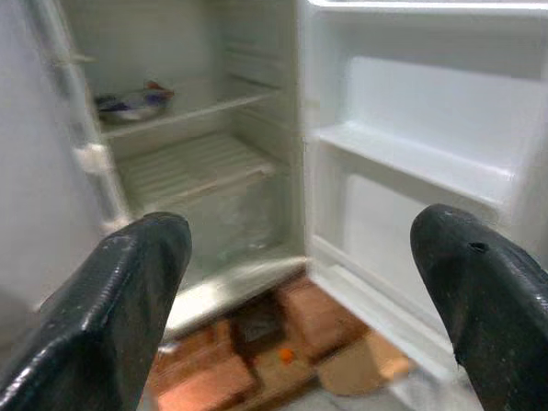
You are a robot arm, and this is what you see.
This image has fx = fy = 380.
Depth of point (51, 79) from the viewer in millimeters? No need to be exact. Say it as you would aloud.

Four hundred sixty-eight millimetres

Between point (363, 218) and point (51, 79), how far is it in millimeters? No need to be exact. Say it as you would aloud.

Five hundred seventeen millimetres

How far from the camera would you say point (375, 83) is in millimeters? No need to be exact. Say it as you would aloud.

Five hundred fifty-eight millimetres

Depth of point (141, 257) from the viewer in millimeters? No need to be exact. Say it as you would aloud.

Seventy-one millimetres

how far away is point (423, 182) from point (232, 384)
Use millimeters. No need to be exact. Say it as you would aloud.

Six hundred nine millimetres

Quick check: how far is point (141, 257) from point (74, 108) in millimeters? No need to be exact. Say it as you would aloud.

Five hundred six millimetres

